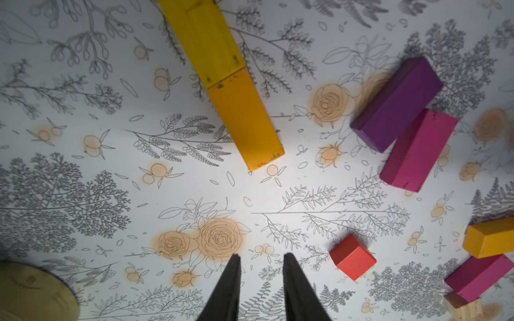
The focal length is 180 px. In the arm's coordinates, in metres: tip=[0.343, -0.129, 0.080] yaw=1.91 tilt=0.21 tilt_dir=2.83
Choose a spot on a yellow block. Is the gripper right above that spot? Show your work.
Yellow block: pixel (206, 41)
Going straight down, the gripper lands at: (250, 199)
Gap right in the image ≈ -0.025 m
Gap up in the image ≈ 0.107 m
Image right, in the arm's axes = (cos(yaw), sin(yaw)) = (cos(1.91), sin(1.91)) = (-0.333, 0.943)
Image up, in the arm's axes = (-sin(yaw), cos(yaw)) = (-0.943, -0.333)
Move = gap right · image right + gap up · image up = -0.025 · (-0.333, 0.943) + 0.107 · (-0.943, -0.333) = (-0.093, -0.059) m
Goal = tip + move = (0.343, -0.129) + (-0.093, -0.059) = (0.250, -0.188) m
Length of the move = √((-0.093)² + (-0.059)²) = 0.110 m
Lined up (within 0.02 m)? 0.110 ≥ 0.02, so no
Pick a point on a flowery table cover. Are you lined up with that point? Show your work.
Flowery table cover: pixel (278, 188)
Going straight down, the gripper lands at: (250, 199)
Gap right in the image ≈ 0.024 m
Gap up in the image ≈ 0.008 m
Image right, in the arm's axes = (cos(yaw), sin(yaw)) = (cos(1.91), sin(1.91)) = (-0.333, 0.943)
Image up, in the arm's axes = (-sin(yaw), cos(yaw)) = (-0.943, -0.333)
Move = gap right · image right + gap up · image up = 0.024 · (-0.333, 0.943) + 0.008 · (-0.943, -0.333) = (-0.016, 0.020) m
Goal = tip + move = (0.343, -0.129) + (-0.016, 0.020) = (0.327, -0.109) m
Length of the move = √((-0.016)² + 0.020²) = 0.026 m
Lined up (within 0.02 m)? 0.026 ≥ 0.02, so no
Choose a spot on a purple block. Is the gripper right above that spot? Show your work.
Purple block: pixel (398, 103)
Going straight down, the gripper lands at: (250, 199)
Gap right in the image ≈ 0.104 m
Gap up in the image ≈ 0.073 m
Image right, in the arm's axes = (cos(yaw), sin(yaw)) = (cos(1.91), sin(1.91)) = (-0.333, 0.943)
Image up, in the arm's axes = (-sin(yaw), cos(yaw)) = (-0.943, -0.333)
Move = gap right · image right + gap up · image up = 0.104 · (-0.333, 0.943) + 0.073 · (-0.943, -0.333) = (-0.103, 0.074) m
Goal = tip + move = (0.343, -0.129) + (-0.103, 0.074) = (0.240, -0.055) m
Length of the move = √((-0.103)² + 0.074²) = 0.127 m
Lined up (within 0.02 m)? 0.127 ≥ 0.02, so no
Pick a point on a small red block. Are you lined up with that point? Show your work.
Small red block: pixel (352, 257)
Going straight down, the gripper lands at: (250, 199)
Gap right in the image ≈ 0.093 m
Gap up in the image ≈ -0.055 m
Image right, in the arm's axes = (cos(yaw), sin(yaw)) = (cos(1.91), sin(1.91)) = (-0.333, 0.943)
Image up, in the arm's axes = (-sin(yaw), cos(yaw)) = (-0.943, -0.333)
Move = gap right · image right + gap up · image up = 0.093 · (-0.333, 0.943) + (-0.055) · (-0.943, -0.333) = (0.021, 0.106) m
Goal = tip + move = (0.343, -0.129) + (0.021, 0.106) = (0.364, -0.023) m
Length of the move = √(0.021² + 0.106²) = 0.108 m
Lined up (within 0.02 m)? 0.108 ≥ 0.02, so no
